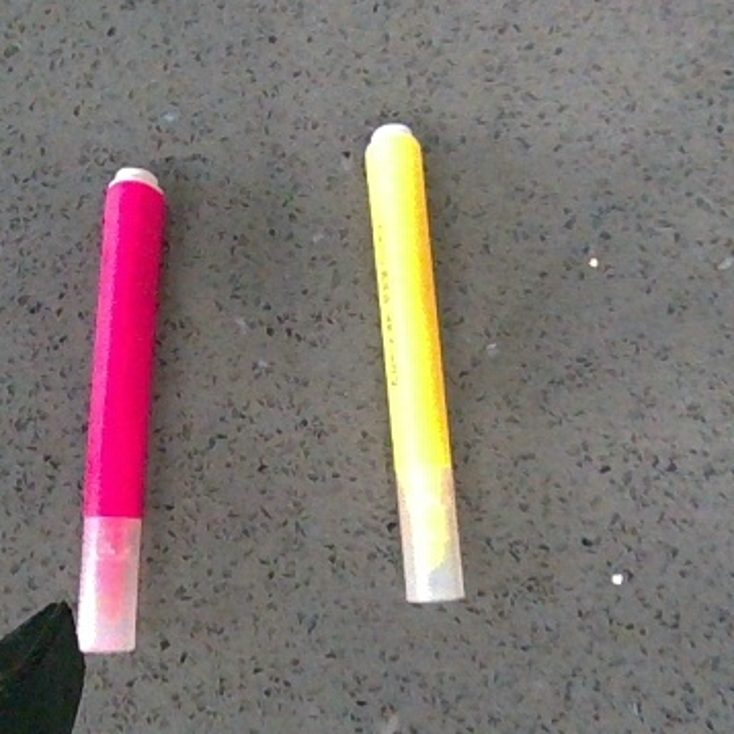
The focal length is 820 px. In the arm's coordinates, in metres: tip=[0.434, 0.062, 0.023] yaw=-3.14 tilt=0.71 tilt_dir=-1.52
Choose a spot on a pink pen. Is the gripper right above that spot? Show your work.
Pink pen: pixel (134, 201)
Where the gripper would land: (374, 616)
Error right in the image ≈ -0.066 m
Error up in the image ≈ 0.108 m
Image right, in the arm's axes = (cos(yaw), sin(yaw)) = (cos(-3.14), sin(-3.14)) = (-1.000, -0.002)
Image up, in the arm's axes = (-sin(yaw), cos(yaw)) = (0.002, -1.000)
Move = error right × image right + error up × image up = -0.066 × (-1.000, -0.002) + 0.108 × (0.002, -1.000) = (0.066, -0.108) m
Goal = tip + move = (0.434, 0.062) + (0.066, -0.108) = (0.500, -0.046) m
Length of the move = √(0.066² + (-0.108)²) = 0.127 m
Lined up (within 0.02 m)? 0.127 ≥ 0.02, so no
